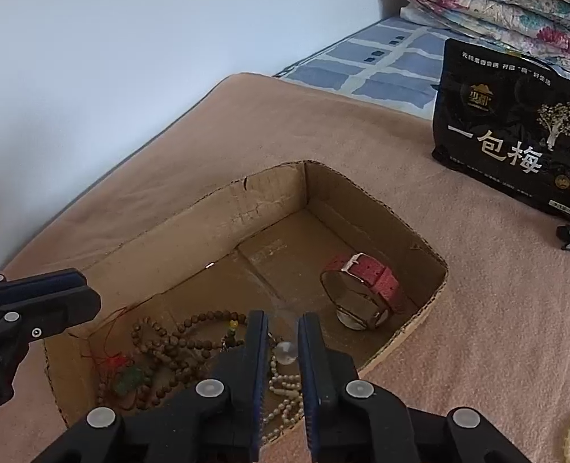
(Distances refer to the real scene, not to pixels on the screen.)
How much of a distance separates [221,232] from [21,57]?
1.002ft

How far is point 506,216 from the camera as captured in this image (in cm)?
32.0

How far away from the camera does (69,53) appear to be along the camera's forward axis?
0.317m

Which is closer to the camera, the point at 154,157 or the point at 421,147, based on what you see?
the point at 421,147

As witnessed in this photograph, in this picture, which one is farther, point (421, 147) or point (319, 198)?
point (421, 147)

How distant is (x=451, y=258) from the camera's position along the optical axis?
0.964 ft

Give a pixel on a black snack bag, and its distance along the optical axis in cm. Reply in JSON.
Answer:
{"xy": [542, 152], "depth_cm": 28.2}

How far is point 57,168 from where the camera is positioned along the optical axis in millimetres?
371

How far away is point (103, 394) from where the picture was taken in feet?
0.707

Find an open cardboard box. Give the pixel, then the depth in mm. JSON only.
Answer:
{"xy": [365, 198], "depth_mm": 267}

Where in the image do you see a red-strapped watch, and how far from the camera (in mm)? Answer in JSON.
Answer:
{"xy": [365, 283], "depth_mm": 215}

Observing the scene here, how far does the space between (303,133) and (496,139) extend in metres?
0.238

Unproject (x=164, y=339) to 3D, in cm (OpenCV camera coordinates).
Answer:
(-9.2, 8.3, 24.9)

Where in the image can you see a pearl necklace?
(285, 403)

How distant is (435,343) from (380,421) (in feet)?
0.682

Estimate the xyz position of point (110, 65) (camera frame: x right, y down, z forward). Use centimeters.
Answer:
(-22.1, -21.1, 37.1)

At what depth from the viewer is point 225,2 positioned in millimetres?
468

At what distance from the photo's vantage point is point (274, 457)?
198mm

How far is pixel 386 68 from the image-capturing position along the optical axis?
61.4 cm

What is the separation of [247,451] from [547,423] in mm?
257

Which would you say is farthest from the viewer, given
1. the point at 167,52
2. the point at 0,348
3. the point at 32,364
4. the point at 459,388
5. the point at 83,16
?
the point at 167,52
